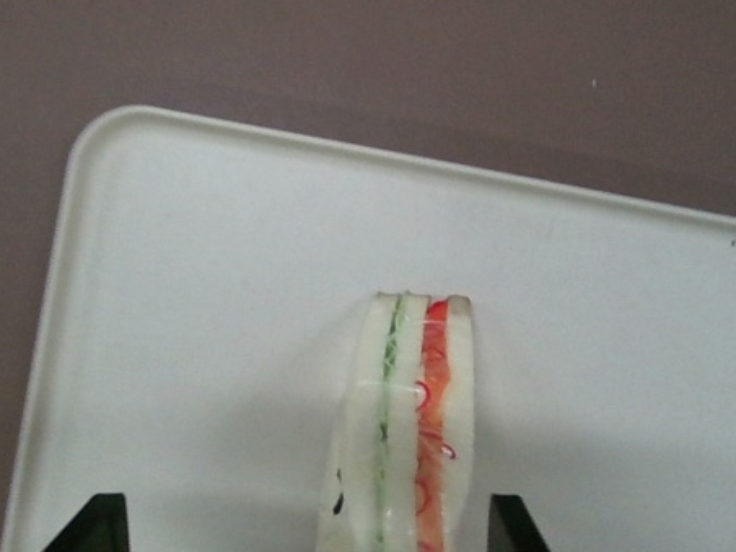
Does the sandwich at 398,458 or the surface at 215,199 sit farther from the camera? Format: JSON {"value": "surface at 215,199"}
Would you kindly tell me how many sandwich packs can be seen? There is one sandwich pack in view.
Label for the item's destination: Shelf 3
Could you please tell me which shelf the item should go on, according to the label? Shelf 3
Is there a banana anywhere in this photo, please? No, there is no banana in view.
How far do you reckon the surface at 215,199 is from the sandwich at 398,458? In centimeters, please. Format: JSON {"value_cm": 15.1}
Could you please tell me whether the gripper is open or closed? The gripper is open, with its two fingers held apart.
